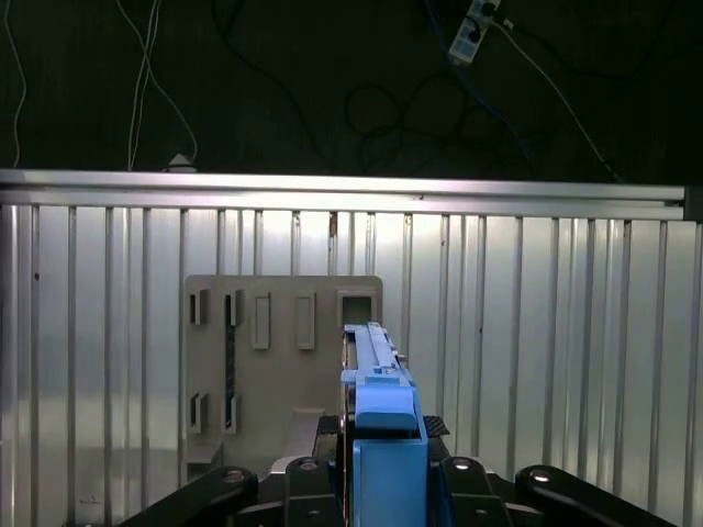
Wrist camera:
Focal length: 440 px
> Which is further off, the disk @ [381, 412] or the slatted aluminium worktop @ [549, 331]?
(1) the slatted aluminium worktop
(2) the disk
1
> what is distance of the grey moulded fixture @ [265, 342] to the camera
(1) 79.4 cm
(2) 45.1 cm
(3) 25.7 cm
2
> At what distance from the camera does the surface at [264, 311] appear?
(1) 45.2 cm
(2) 79.9 cm
1
> So how far away from us is the surface at [590, 452] in this picture?
(1) 88.8 cm
(2) 47.5 cm
(3) 25.4 cm
2
> Given the surface at [164, 486] and the surface at [443, 35], return the one farther from the camera.
(1) the surface at [164, 486]
(2) the surface at [443, 35]
2
> If I'm looking through this camera, how far away is the surface at [465, 267]?
(1) 171.2 cm
(2) 47.1 cm
(3) 89.8 cm
2
> What's the range from the camera to the surface at [528, 300]?
(1) 190.8 cm
(2) 383.5 cm
(3) 47.2 cm
(4) 94.9 cm
3
> The grey moulded fixture @ [265, 342] to the disk @ [381, 412], how far?
(1) 34.0 cm
(2) 15.7 cm
1
